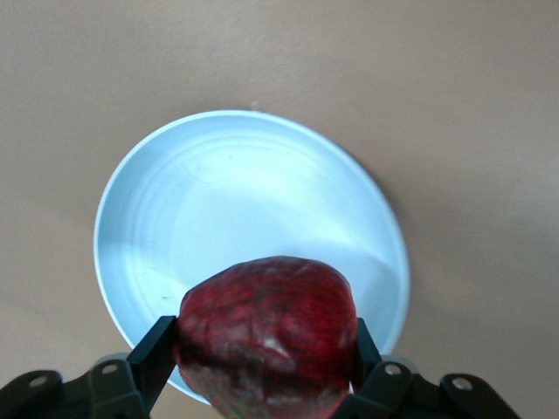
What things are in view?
A light blue plate, a shiny dark red rounded object and black gripper fingers are in view on a beige-brown surface.

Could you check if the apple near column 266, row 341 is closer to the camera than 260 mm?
Yes.

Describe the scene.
A dark red, rounded object that looks like a fruit or vegetable sits between two black gripper fingers at the bottom of the view. Behind it is a light blue plate on a plain beige-brown surface.

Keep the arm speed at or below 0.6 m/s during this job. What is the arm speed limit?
0.6 m/s

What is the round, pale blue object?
It is a shallow plate.

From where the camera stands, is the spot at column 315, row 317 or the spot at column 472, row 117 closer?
The spot at column 315, row 317.

